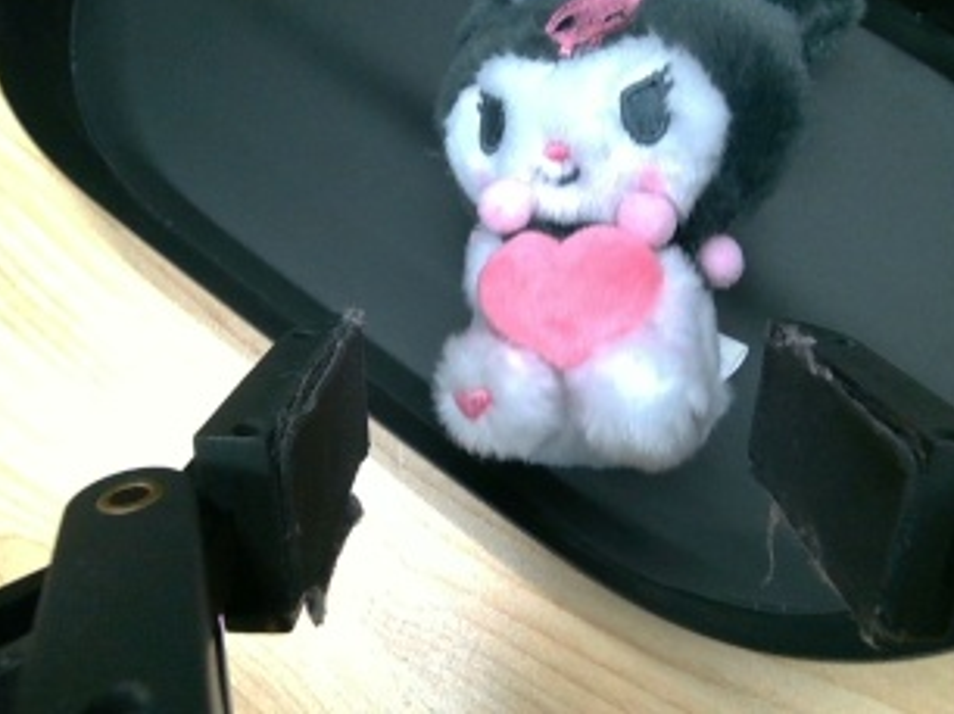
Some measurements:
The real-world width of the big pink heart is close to 25 mm.
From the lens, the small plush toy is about 119 mm away.
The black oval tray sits 187 mm from the camera.
